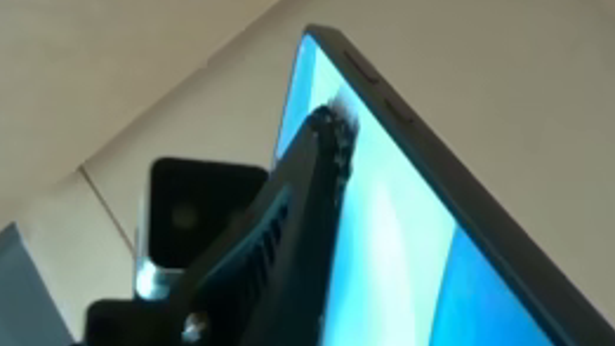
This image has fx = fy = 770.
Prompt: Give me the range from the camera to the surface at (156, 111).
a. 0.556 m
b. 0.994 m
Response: b

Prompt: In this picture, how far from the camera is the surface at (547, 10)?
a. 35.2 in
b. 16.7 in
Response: a

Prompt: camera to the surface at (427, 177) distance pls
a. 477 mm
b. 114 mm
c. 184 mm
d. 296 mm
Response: b

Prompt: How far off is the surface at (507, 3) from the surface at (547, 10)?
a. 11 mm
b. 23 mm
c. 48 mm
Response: c

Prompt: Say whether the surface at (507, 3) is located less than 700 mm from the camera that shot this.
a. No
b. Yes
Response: a

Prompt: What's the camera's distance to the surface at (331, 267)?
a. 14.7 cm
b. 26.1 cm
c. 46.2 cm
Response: a

